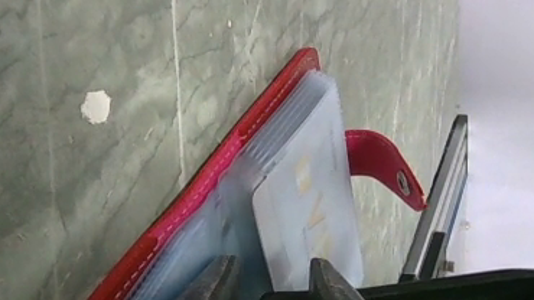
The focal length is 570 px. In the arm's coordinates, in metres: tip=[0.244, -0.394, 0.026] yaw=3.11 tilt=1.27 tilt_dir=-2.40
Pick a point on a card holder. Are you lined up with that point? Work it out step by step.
Card holder: at (192, 219)
Where the gripper would land if lowered straight down: (245, 264)
Gap right in the picture ~ -0.021 m
Gap up in the picture ~ 0.015 m
Picture right, in the arm's axes = (cos(yaw), sin(yaw)) = (cos(3.11), sin(3.11)) = (-1.000, 0.032)
Picture up, in the arm's axes = (-sin(yaw), cos(yaw)) = (-0.032, -1.000)
Move = gap right * picture right + gap up * picture up = -0.021 * (-1.000, 0.032) + 0.015 * (-0.032, -1.000) = (0.021, -0.016) m
New position = tip + move = (0.244, -0.394) + (0.021, -0.016) = (0.265, -0.410) m
Distance to move = sqrt(0.021**2 + (-0.016)**2) = 0.026 m
Lined up (within 0.02 m)? 0.026 >= 0.02, so no
